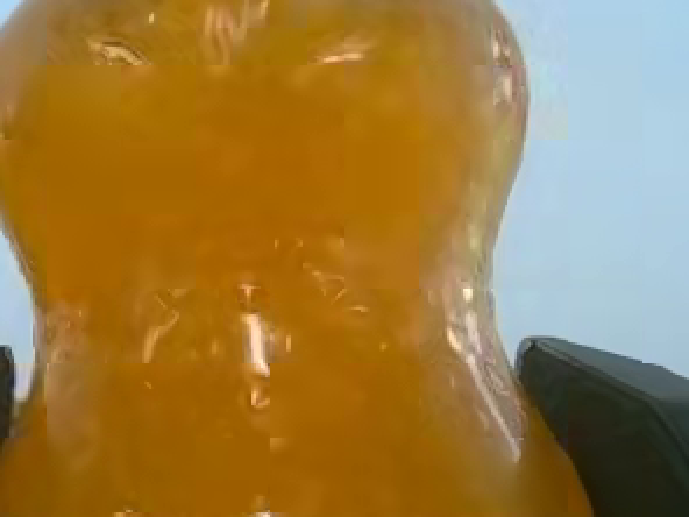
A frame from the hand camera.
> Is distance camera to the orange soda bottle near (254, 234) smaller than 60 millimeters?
nope
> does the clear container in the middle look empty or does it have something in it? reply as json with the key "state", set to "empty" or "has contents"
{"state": "has contents"}
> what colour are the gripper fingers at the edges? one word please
black
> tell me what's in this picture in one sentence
a close-up of a shiny, see-through orange container with a curved waist, between two dark gripper fingers against a pale blue background.
